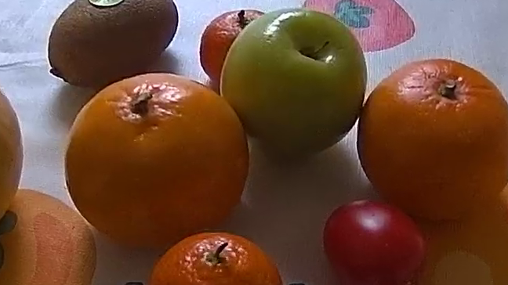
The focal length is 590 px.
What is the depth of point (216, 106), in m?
0.182
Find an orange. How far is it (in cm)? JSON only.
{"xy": [157, 156], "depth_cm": 17.0}
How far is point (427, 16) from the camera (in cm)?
28.2
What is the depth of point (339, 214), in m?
0.178
